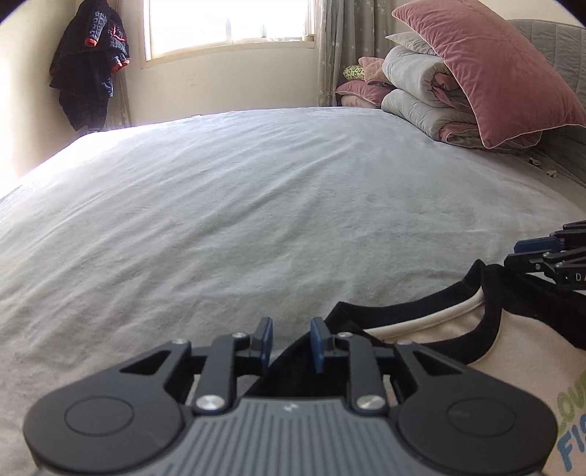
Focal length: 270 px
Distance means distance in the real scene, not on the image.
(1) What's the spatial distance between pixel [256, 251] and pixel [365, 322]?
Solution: 12.3 cm
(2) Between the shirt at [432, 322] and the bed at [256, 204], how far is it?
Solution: 23.5 cm
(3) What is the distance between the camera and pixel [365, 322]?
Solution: 17.0 cm
